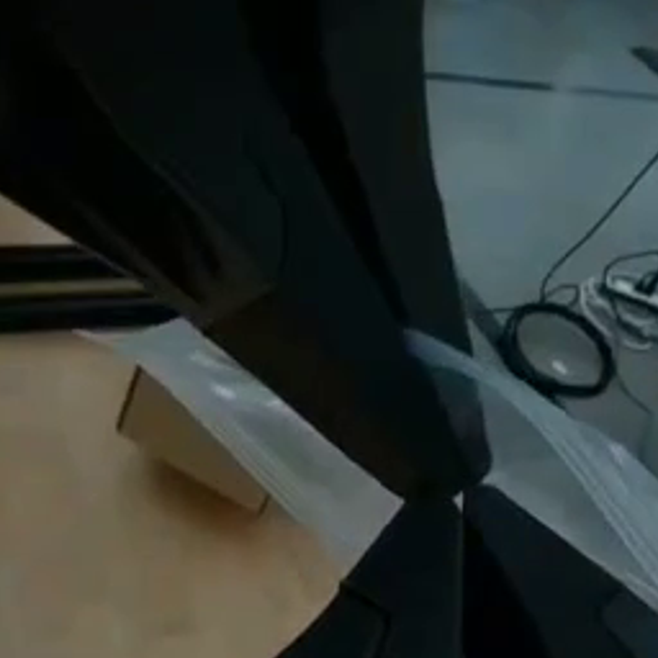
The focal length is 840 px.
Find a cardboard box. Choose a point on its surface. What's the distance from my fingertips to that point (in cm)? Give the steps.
Where the fingertips would meet: pixel (449, 517), depth ≈ 10.9 cm
Cardboard box: pixel (158, 425), depth ≈ 48.9 cm
Forward = object depth − fingertip depth = 48.9 − 10.9 = 38.0 cm
Right of the fingertips ≈ -13.3 cm
Down from the fingertips ≈ 1.1 cm
Distance = √(forward² + right² + down²) = √(38.0² + (-13.3)² + 1.1²) = 40.3 cm
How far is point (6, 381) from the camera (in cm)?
54.9
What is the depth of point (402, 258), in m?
0.101
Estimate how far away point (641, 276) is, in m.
2.434
